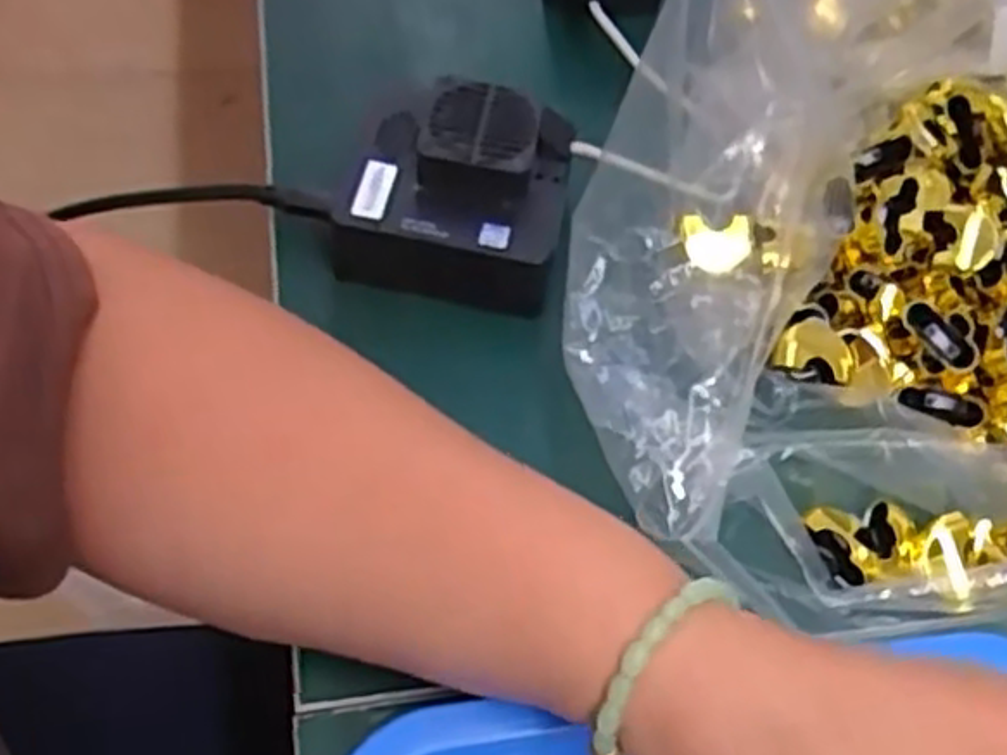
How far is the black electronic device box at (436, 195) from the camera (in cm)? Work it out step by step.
Edges: (334, 201), (557, 247)
Actual span ~ 8.3 cm
Span in pixels = sqrt((557 - 334)**2 + (247 - 201)**2) = 228 px
Focal length ~ 1070 px
Depth = focal length * actual span / span in pixels = 1070 * 8.3 / 228 = 39.0 cm
